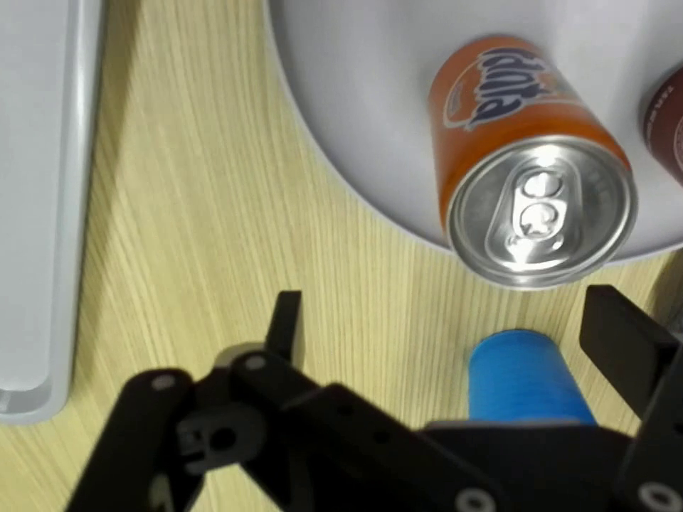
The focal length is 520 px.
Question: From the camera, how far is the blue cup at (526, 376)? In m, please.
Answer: 0.283

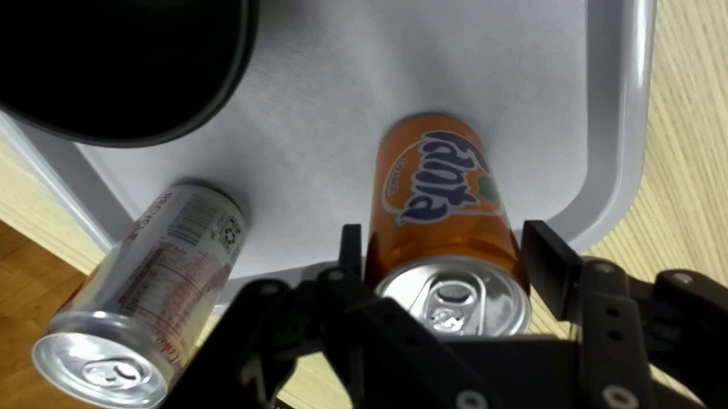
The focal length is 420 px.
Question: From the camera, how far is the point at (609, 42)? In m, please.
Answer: 0.174

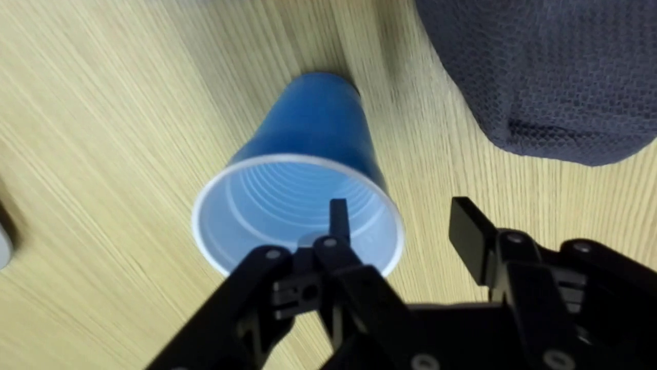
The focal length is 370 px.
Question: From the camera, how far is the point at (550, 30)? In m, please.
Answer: 0.177

